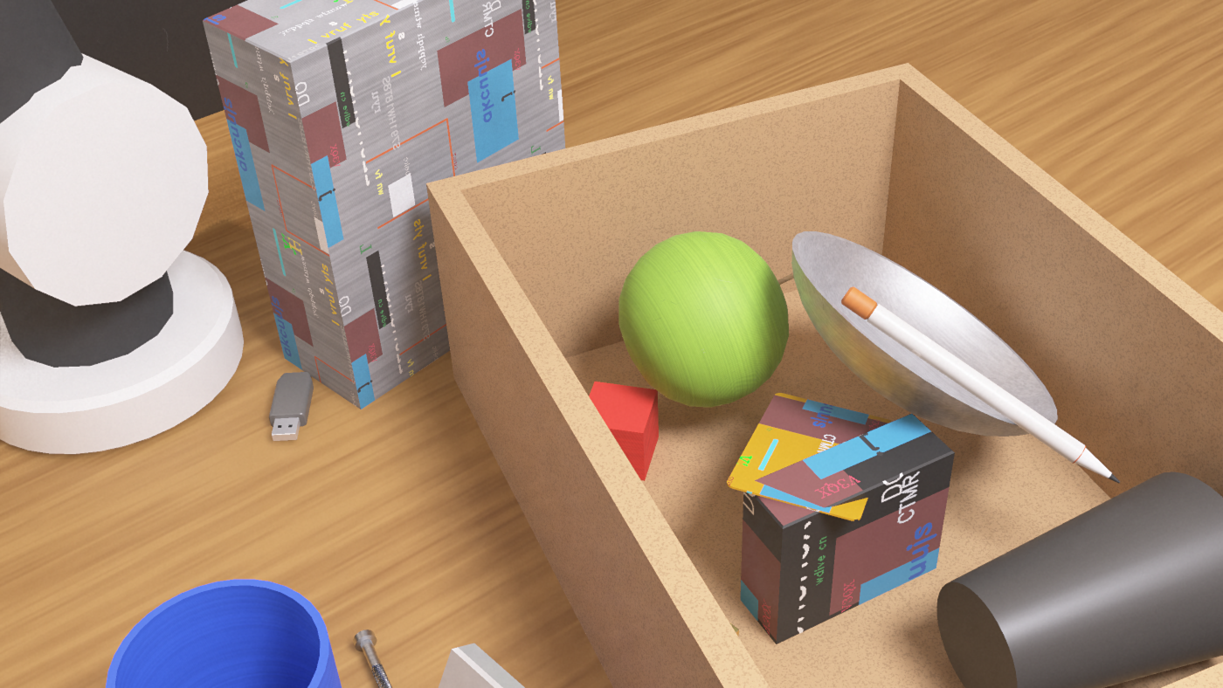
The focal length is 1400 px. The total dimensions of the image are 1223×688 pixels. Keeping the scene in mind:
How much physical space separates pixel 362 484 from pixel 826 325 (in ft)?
0.793

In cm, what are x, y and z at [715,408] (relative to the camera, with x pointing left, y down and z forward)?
(-5.2, 3.2, 69.9)

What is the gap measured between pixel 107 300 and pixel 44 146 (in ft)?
0.283

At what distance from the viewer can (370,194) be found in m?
0.655

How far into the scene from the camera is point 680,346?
0.621 m

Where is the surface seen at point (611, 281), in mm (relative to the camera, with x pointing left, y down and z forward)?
(0, -32, 716)

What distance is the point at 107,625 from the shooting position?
2.001 feet

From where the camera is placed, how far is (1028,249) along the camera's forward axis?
648 millimetres

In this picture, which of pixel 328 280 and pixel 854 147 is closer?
pixel 328 280

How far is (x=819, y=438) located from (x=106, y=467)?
349 millimetres

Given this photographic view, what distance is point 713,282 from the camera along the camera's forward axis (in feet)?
2.034

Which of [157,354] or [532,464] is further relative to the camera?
[157,354]

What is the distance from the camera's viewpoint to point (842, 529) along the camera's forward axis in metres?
0.559

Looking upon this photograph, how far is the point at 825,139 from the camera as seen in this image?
716mm

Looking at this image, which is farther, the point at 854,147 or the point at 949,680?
the point at 854,147

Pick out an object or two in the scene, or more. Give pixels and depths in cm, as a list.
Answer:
- plug (290, 405): 70.4 cm
- box (839, 553): 56.8 cm

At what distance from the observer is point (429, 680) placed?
58.0 cm

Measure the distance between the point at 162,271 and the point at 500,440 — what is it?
0.184 metres
